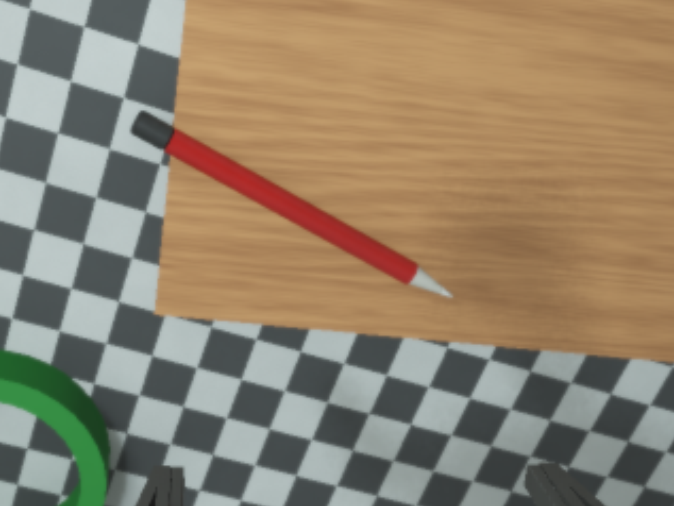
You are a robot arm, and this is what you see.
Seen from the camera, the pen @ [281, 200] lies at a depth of 32 cm.
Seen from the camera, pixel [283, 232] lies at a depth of 34 cm.
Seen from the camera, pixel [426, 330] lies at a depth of 36 cm.
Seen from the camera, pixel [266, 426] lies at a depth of 37 cm.
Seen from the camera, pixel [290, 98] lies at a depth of 32 cm.
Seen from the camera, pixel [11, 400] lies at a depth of 32 cm.
